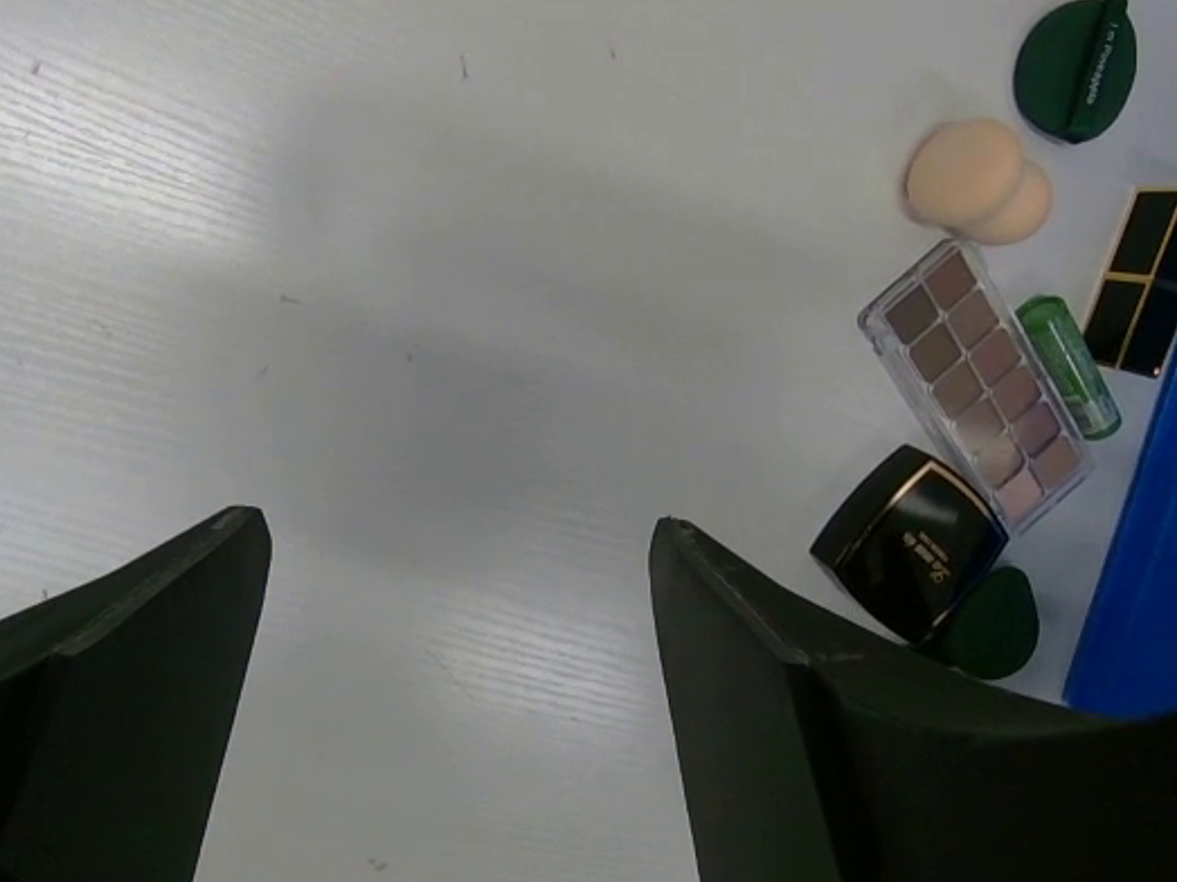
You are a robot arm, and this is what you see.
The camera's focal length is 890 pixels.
narrower than 11 cm, the brownish palette at (955, 352)?
A) Yes
B) No
-> A
Please report the distance between the lens and the brownish palette at (955, 352).
A) 36 cm
B) 65 cm
-> A
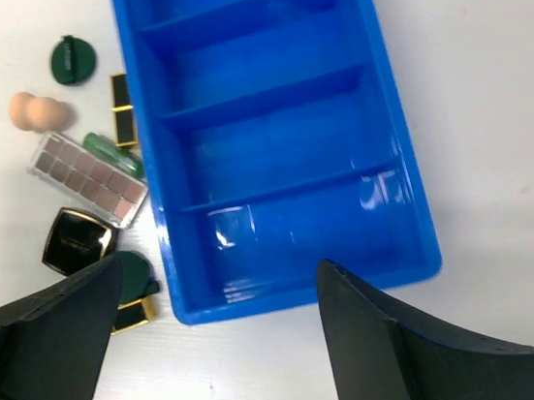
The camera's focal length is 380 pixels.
narrower than 10 cm, the palette at (114, 196)?
A) Yes
B) No
-> A
Please report the distance between the lens and the palette at (114, 196).
A) 90 cm
B) 59 cm
C) 39 cm
-> C
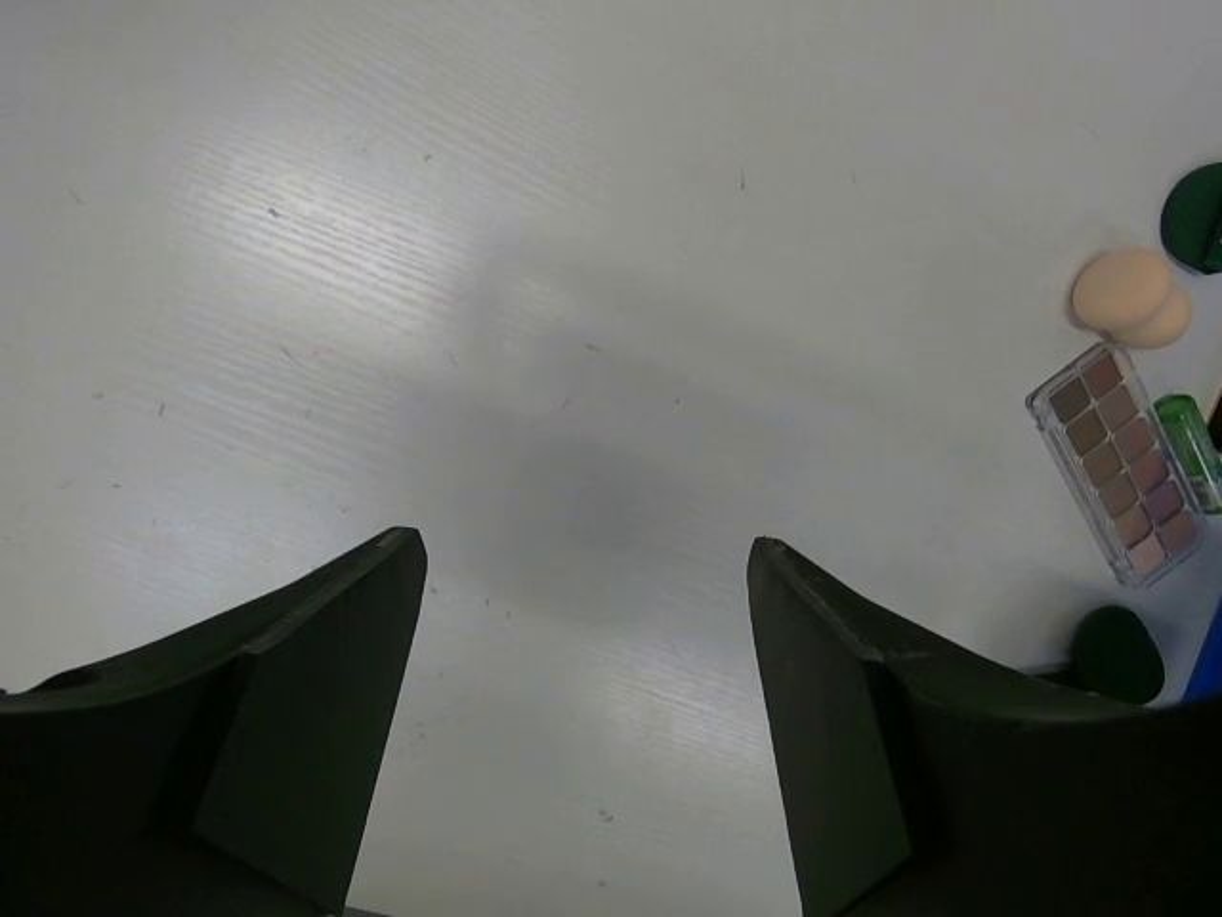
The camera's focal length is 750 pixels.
Please report the distance between the lens and the green tube at (1180, 419).
A) 37 cm
B) 81 cm
C) 55 cm
D) 118 cm
-> A
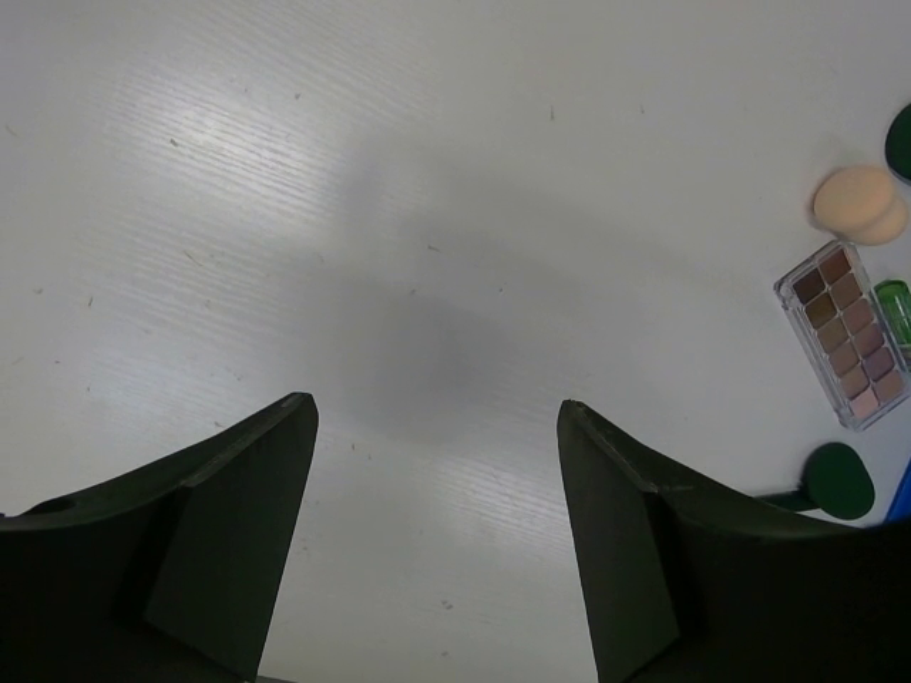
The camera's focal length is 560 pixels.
Please report the distance between the lens and the brownish palette at (827, 295).
A) 36 cm
B) 75 cm
-> A
